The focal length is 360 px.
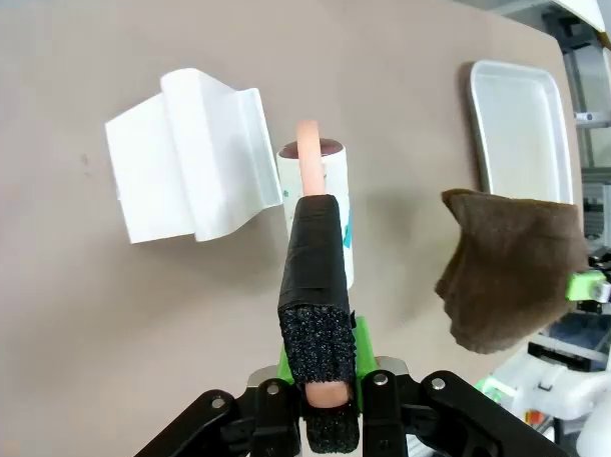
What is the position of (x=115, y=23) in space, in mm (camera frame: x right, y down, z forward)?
(-168, -184, 255)

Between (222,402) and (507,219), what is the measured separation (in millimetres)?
241

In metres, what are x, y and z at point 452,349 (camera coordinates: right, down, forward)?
(0.211, 0.173, 0.471)

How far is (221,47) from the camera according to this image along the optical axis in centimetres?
30.2

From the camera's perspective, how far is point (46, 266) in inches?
9.65

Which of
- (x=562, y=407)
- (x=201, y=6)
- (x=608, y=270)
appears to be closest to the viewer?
(x=608, y=270)

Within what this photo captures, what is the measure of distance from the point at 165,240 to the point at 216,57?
0.561 feet

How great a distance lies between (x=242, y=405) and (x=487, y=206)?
234 millimetres

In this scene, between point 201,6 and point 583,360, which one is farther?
point 583,360

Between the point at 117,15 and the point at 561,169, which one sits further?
the point at 561,169

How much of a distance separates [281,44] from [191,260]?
0.736ft

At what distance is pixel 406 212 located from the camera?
410mm

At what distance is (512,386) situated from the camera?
68.0cm

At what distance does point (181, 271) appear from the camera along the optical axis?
0.984 feet

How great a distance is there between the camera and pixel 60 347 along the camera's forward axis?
25.1 cm

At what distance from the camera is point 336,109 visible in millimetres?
360

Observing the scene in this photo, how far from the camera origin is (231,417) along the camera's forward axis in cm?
9.5
